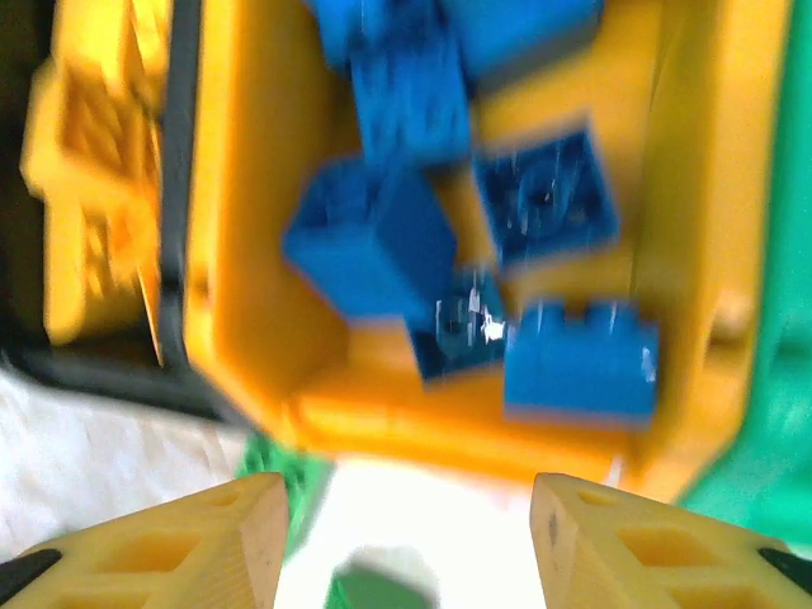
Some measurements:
1. To get to the blue lego at x=371, y=240, which way along the depth axis does the green lego at x=306, y=472 move, closer to the camera or farther from it?
Closer
2. From the camera's view, to reach the orange bin at x=675, y=83, which way must the green lego at x=306, y=472 travel horizontally?
Right
3. Relative to the blue lego at x=371, y=240, which way is the orange bin at x=675, y=83 in the photo: right or left?
Right
4. Toward the orange bin at x=675, y=83 in the image: is the blue lego at x=371, y=240 moved up or down?
Up
5. Look at the green lego at x=306, y=472. Is the orange bin at x=675, y=83 farther from the camera than that, or closer?
Closer
6. Which vertical direction in the image is the green lego at x=306, y=472 from the orange bin at x=675, y=83? Answer up or down.
Down
